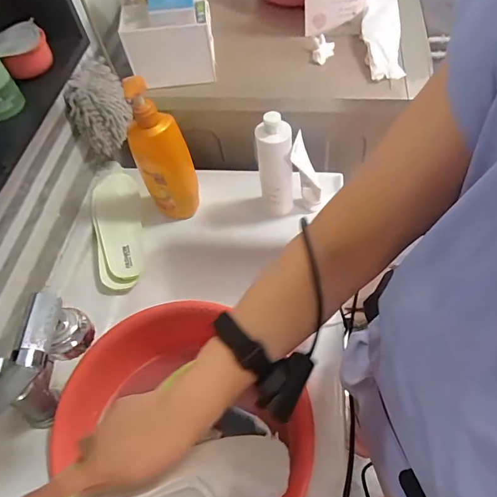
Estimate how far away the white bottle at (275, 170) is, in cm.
68.0
